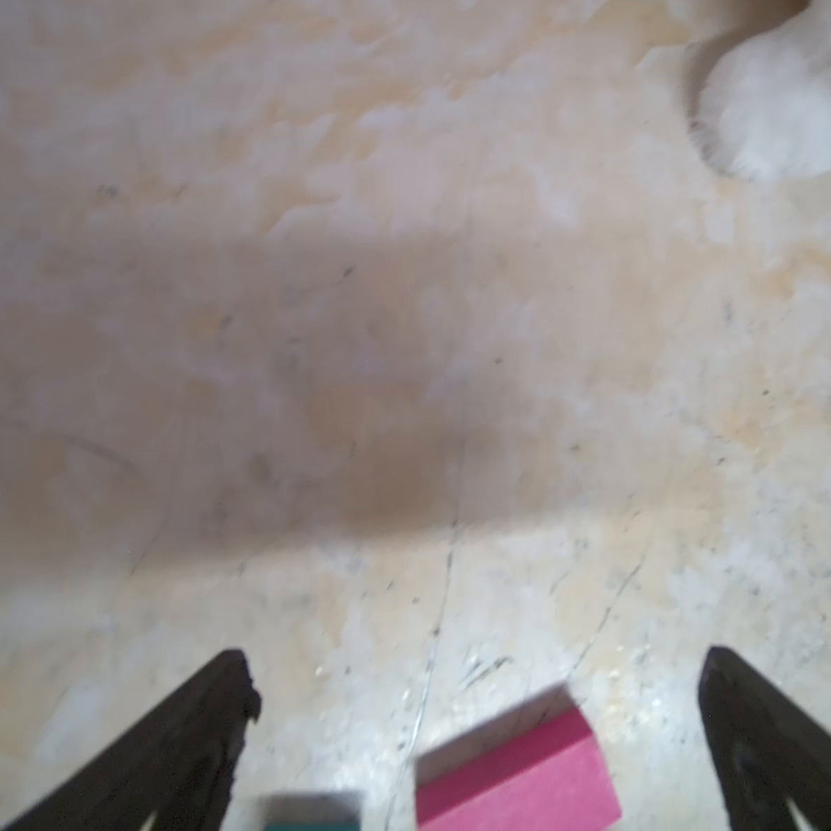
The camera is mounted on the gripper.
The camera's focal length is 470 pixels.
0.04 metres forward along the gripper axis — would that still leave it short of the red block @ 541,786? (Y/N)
N
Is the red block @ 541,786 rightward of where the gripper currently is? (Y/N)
Y
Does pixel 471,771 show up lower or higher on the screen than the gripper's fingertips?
lower
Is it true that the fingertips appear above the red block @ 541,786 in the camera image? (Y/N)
Y
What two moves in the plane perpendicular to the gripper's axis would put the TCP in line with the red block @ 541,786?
right 0.022 metres, down 0.076 metres
